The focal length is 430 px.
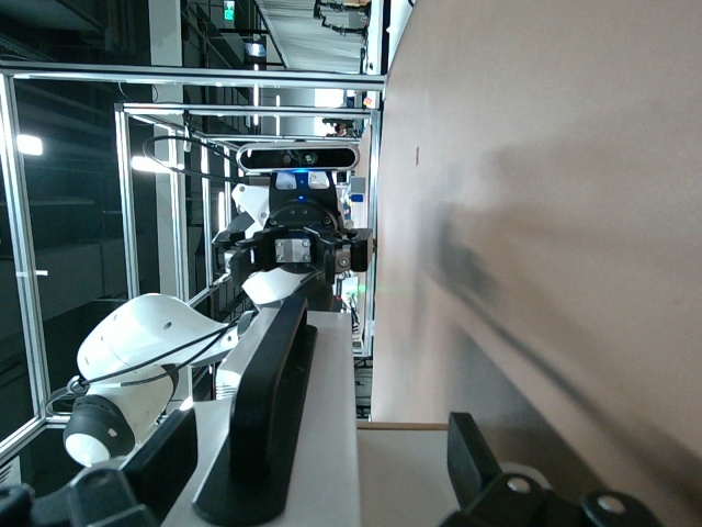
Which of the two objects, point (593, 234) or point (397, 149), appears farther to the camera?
point (397, 149)

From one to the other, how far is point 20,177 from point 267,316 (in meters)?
1.591

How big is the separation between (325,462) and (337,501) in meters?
0.020

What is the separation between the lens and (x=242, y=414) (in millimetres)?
158

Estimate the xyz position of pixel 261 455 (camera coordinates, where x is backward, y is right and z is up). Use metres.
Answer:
(-0.153, -0.033, -0.069)

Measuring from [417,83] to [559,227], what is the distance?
21.55 inches

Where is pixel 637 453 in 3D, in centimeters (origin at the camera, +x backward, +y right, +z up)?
(-16.4, 11.1, -7.4)

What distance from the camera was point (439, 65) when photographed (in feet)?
1.793

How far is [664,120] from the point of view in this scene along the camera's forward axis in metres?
0.155

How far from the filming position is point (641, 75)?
0.555 feet

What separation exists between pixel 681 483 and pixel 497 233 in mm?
209

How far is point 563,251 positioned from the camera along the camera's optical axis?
0.741 ft

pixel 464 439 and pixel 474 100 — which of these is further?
pixel 474 100

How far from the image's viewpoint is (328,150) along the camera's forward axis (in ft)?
1.315

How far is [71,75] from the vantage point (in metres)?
1.271

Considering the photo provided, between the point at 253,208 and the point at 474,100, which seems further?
the point at 253,208

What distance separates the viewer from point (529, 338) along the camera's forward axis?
0.868 ft

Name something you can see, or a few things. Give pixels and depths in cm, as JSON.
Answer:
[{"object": "handle", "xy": [263, 407], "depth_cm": 16.0}]
